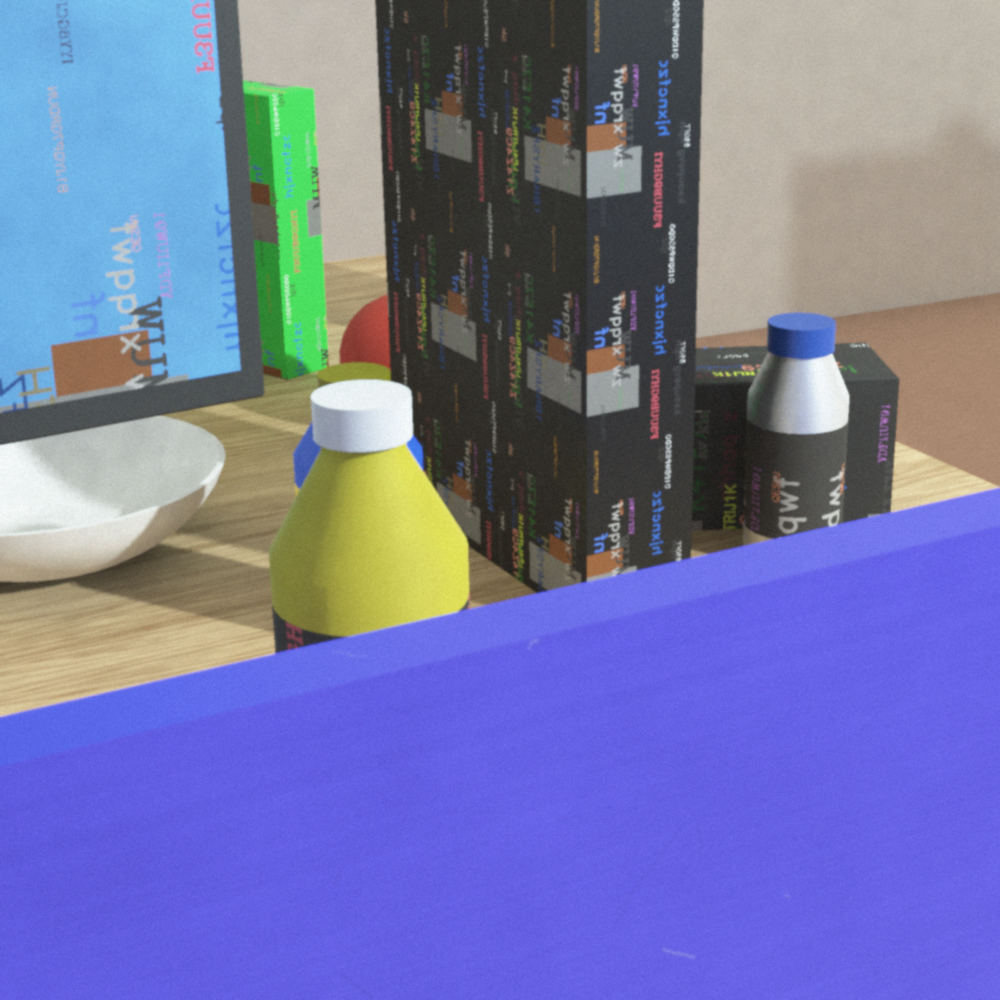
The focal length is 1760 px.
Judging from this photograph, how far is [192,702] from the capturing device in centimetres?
35.3

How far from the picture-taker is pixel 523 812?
39.2 cm

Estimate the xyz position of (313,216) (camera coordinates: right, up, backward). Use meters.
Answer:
(-0.115, 0.174, -1.085)

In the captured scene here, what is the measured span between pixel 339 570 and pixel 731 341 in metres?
3.789

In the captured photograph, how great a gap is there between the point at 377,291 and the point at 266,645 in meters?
0.602

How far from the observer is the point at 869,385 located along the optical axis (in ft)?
2.735

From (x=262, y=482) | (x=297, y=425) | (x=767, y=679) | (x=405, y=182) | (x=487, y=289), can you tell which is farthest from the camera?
(x=297, y=425)

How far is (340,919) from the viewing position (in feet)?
1.241

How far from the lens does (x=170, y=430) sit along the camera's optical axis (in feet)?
2.937

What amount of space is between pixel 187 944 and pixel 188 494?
1.478 feet

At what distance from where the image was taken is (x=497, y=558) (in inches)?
32.13

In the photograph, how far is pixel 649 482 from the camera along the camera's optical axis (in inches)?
29.39

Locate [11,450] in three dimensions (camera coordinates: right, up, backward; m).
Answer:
(-0.250, 0.025, -0.903)

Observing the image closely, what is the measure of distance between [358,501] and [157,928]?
18.8 centimetres

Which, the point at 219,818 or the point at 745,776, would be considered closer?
the point at 219,818

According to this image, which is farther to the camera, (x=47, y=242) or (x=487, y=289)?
(x=487, y=289)

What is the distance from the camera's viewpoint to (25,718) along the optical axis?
348 millimetres
